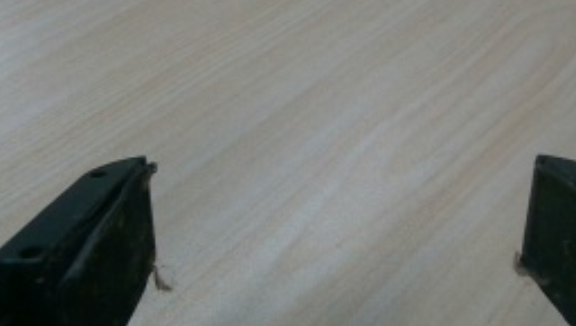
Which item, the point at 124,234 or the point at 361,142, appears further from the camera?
the point at 361,142

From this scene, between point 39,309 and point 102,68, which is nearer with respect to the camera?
point 39,309

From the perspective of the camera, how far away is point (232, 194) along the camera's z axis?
152 mm

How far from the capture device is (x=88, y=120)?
6.53 inches

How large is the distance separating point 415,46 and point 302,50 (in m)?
0.046

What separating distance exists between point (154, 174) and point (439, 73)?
114 millimetres

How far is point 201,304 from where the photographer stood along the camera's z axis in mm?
132

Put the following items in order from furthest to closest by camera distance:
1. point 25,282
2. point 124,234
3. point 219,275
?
1. point 219,275
2. point 124,234
3. point 25,282

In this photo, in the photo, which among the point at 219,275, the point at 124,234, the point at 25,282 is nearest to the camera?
the point at 25,282

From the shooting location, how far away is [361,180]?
15.7 cm

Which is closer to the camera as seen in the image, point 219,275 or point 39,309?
point 39,309

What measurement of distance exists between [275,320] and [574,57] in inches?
6.49

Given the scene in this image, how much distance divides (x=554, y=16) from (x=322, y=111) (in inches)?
4.90

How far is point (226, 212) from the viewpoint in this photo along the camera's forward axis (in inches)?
5.85

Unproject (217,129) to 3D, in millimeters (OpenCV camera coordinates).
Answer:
(-24, -12, 167)

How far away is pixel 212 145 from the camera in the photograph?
0.162 m

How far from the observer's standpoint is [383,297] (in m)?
0.136

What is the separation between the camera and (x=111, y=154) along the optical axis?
15.9 centimetres

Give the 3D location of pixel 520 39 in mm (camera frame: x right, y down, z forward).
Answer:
(99, -53, 203)

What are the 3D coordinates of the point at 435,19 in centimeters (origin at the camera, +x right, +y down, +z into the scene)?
(6.4, -6.2, 20.7)

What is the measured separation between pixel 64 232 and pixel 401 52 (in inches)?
6.16

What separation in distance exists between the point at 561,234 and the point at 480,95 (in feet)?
0.348

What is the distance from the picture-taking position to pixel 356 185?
6.16 inches
